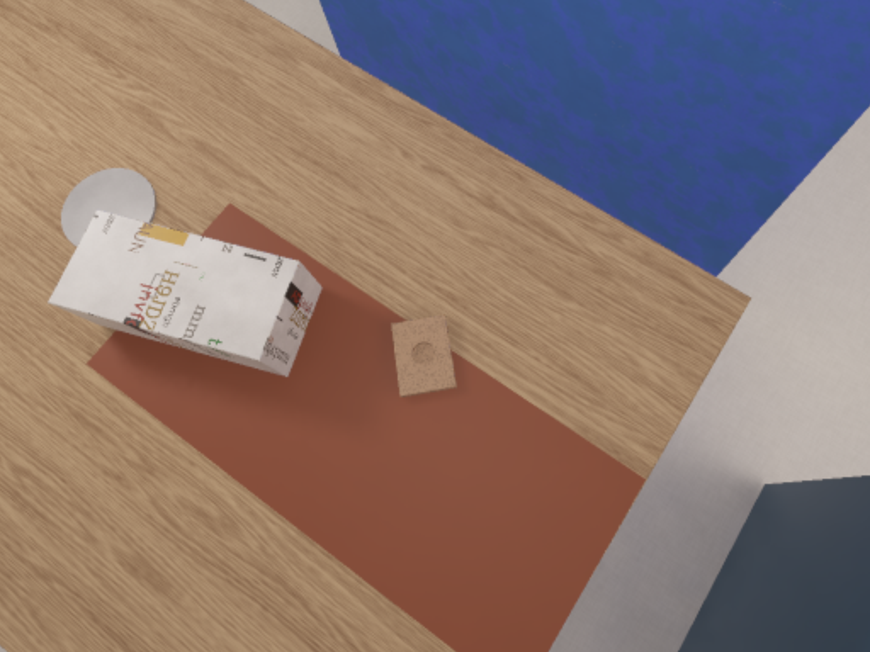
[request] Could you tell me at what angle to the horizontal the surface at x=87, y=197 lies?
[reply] 0°
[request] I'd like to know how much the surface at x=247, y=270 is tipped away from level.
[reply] 0°
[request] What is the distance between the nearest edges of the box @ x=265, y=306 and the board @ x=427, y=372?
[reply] 8 cm
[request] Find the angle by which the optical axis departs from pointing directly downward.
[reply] 17°
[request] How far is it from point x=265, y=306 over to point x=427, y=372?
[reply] 15 cm
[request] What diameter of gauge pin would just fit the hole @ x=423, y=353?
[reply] 2 cm
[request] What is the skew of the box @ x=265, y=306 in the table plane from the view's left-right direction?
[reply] 17°
